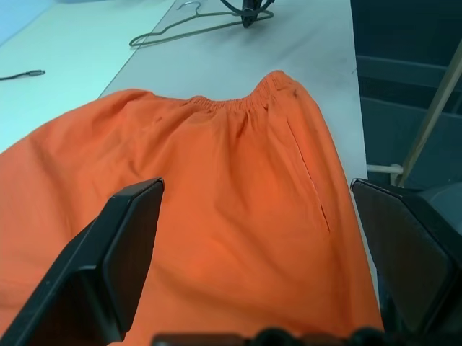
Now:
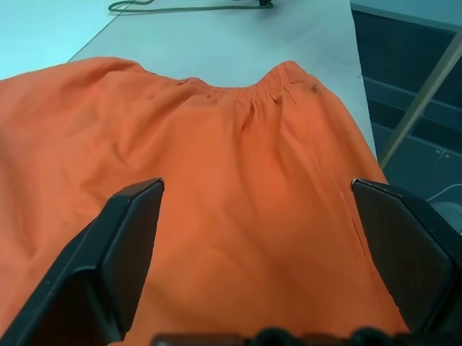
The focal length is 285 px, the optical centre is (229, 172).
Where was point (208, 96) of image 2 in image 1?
[209, 111]
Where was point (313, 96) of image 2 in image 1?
[295, 101]
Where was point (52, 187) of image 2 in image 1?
[88, 200]
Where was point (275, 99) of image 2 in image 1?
[265, 107]
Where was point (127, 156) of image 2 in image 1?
[141, 170]
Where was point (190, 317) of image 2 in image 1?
[188, 291]
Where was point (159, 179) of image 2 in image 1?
on the gripper
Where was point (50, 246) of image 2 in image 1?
hidden
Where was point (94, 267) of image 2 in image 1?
on the gripper
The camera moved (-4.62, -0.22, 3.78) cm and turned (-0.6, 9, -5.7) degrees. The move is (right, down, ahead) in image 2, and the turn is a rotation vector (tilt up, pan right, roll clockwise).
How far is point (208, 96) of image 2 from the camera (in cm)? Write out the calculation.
In image 1: (209, 111)
Lens distortion: small
Without the rotation = (209, 111) rotated by (0.6, -9, 5.7) degrees = (170, 102)
Shift in x = 170 - 208 = -38 px
Pixels from centre = 170 - 229 = -59 px
Depth = (focal length · move right - pixels from centre · move ahead) / shift = (285 · (-4.62) - (-59) · 3.78) / (-38) = (-1316.7 - (-223.02)) / (-38) = -1093.68 / (-38) = 28.8 cm
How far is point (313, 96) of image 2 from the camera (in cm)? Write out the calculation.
In image 1: (295, 101)
Lens distortion: small
Without the rotation = (295, 101) rotated by (0.6, -9, 5.7) degrees = (256, 104)
Shift in x = 256 - 313 = -57 px
Pixels from centre = 256 - 229 = 27 px
Depth = (focal length · move right - pixels from centre · move ahead) / shift = (285 · (-4.62) - 27 · 3.78) / (-57) = (-1316.7 - 102.06) / (-57) = -1418.76 / (-57) = 24.9 cm
